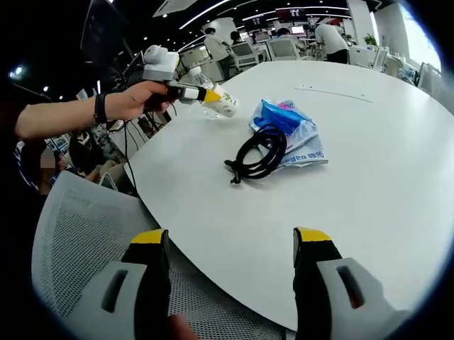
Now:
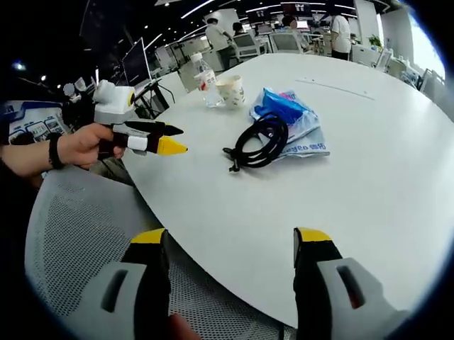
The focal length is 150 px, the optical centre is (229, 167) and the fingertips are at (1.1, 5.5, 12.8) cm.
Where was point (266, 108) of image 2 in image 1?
[265, 119]
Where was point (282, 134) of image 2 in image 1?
[281, 144]
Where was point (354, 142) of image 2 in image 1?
[352, 146]
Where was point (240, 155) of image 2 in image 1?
[240, 167]
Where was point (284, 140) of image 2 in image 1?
[282, 150]
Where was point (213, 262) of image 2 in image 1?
[215, 268]
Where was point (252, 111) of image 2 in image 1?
[251, 123]
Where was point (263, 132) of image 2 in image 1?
[262, 143]
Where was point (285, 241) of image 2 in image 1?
[285, 248]
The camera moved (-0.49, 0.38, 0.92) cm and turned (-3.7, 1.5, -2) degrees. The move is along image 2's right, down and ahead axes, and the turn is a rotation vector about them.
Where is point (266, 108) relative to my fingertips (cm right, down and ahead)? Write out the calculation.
Same point in image 1: (265, 119)
Lens distortion: small
Without the rotation = (265, 119) rotated by (3.7, -1.5, 2) degrees = (263, 110)
Disparity in x = 263 - 266 = -3 px, too small to triangulate
Estimated depth ≈ 29.4 cm
Right of the camera ≈ 7.8 cm
Down from the camera ≈ -12.5 cm
From the fingertips = (right, down, depth) - fingertips = (7.8, -12.5, 29.4) - (1.1, 5.5, 12.8) = (6.7, -18.0, 16.6) cm
Is that point where the fingertips would close? no
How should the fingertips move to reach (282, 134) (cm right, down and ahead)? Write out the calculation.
Same point in image 1: (281, 144)
Lens distortion: small
Without the rotation = (281, 144) rotated by (3.7, -1.5, 2) degrees = (278, 136)
Disparity in x = 278 - 282 = -4 px, too small to triangulate
Estimated depth ≈ 21.6 cm
Right of the camera ≈ 8.1 cm
Down from the camera ≈ -5.0 cm
From the fingertips = (right, down, depth) - fingertips = (8.1, -5.0, 21.6) - (1.1, 5.5, 12.8) = (7.0, -10.5, 8.8) cm
Is that point where the fingertips would close? no
